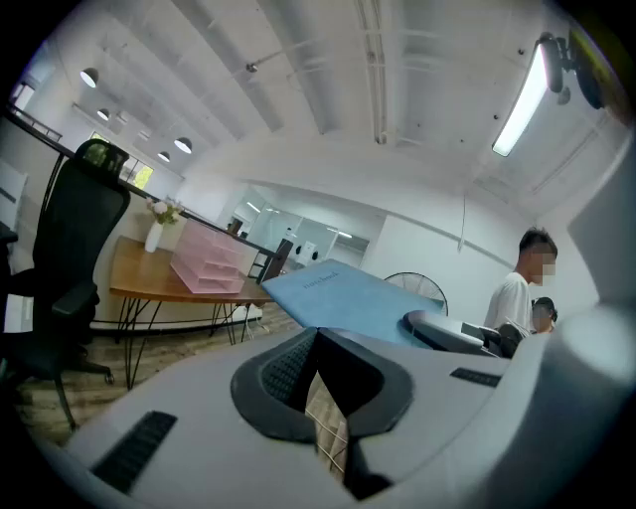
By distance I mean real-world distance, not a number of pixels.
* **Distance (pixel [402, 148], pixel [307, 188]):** 1.7 m
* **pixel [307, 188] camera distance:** 2.3 m
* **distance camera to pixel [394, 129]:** 1.7 m
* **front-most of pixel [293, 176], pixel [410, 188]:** pixel [410, 188]
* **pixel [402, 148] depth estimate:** 2.0 m
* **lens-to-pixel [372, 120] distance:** 1.7 m
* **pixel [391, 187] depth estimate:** 1.9 m
